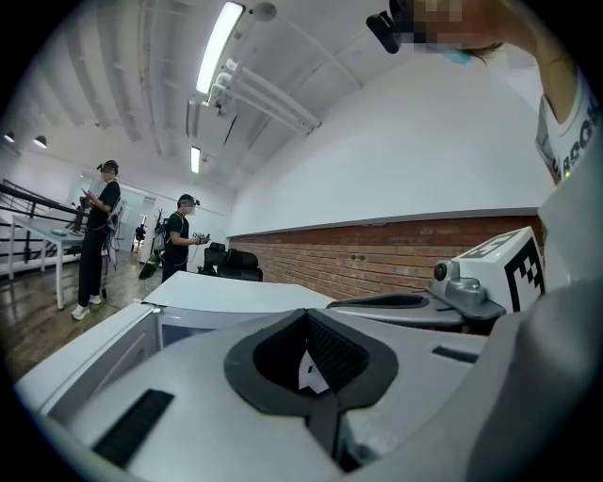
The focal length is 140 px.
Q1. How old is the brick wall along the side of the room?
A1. Can't tell from the photo.

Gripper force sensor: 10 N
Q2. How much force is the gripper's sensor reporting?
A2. 10 N

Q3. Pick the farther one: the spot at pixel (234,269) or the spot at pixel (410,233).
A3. The spot at pixel (234,269), I'd say.

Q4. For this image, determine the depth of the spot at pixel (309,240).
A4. It's roughly 138.4 cm from the lens.

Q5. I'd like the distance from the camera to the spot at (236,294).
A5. The camera is 29.9 cm from the spot at (236,294).

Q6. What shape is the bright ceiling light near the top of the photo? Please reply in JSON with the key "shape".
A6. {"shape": "long, thin rectangle"}

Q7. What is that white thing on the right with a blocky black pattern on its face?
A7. It looks like a visual marker, the kind cameras use for tracking.

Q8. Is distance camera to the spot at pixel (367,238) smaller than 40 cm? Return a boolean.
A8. False

